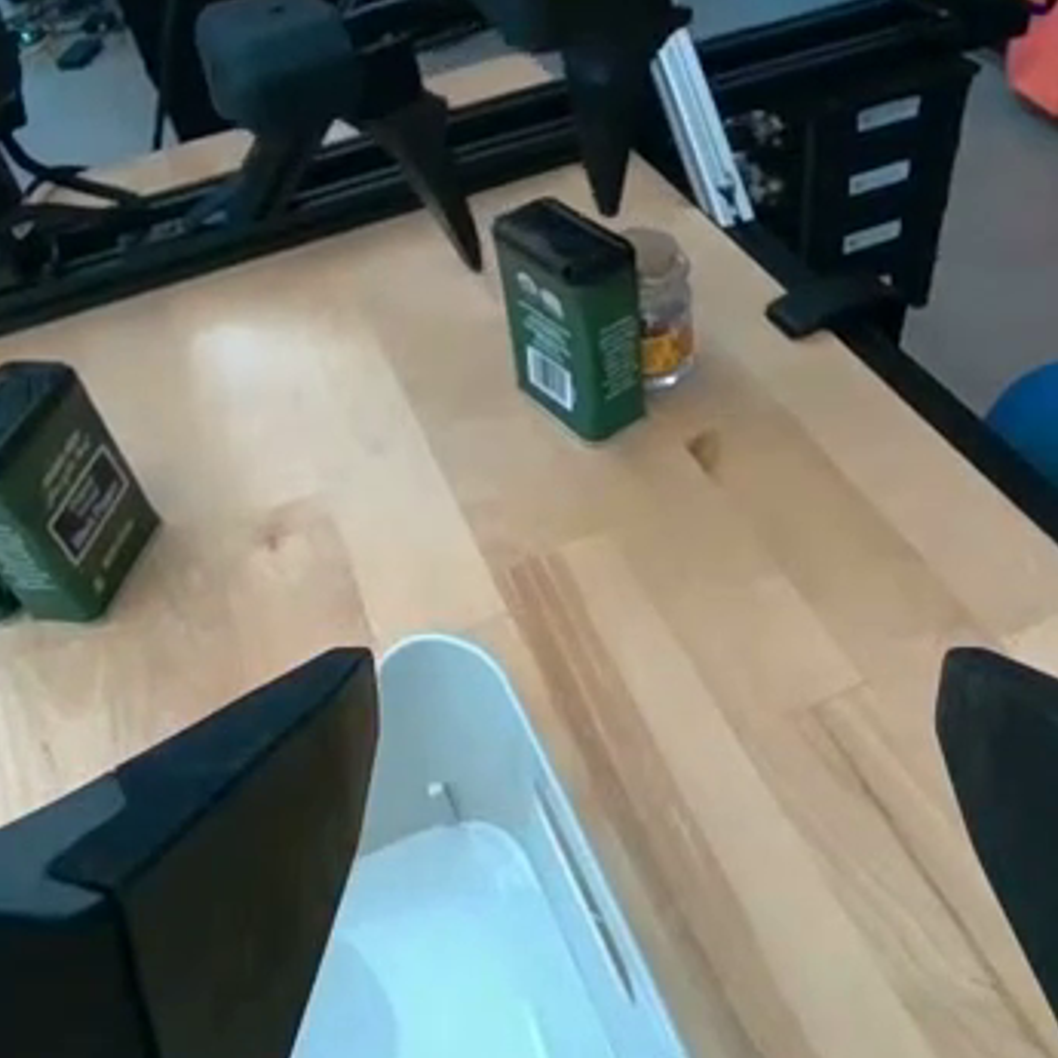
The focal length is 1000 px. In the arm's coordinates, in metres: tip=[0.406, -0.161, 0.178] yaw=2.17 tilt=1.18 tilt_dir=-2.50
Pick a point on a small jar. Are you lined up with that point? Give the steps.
Small jar: at (667, 345)
Where the gripper would land if it went straight down: (680, 1042)
Gap right in the picture ≈ 0.019 m
Gap up in the picture ≈ 0.291 m
Picture right, in the arm's axes = (cos(yaw), sin(yaw)) = (cos(2.17), sin(2.17)) = (-0.564, 0.826)
Picture up, in the arm's axes = (-sin(yaw), cos(yaw)) = (-0.826, -0.564)
Move = gap right × picture right + gap up × picture up = 0.019 × (-0.564, 0.826) + 0.291 × (-0.826, -0.564) = (-0.251, -0.148) m
Goal = tip + move = (0.406, -0.161) + (-0.251, -0.148) = (0.155, -0.309) m
Length of the move = √((-0.251)² + (-0.148)²) = 0.291 m
Lined up (within 0.02 m)? 0.291 ≥ 0.02, so no
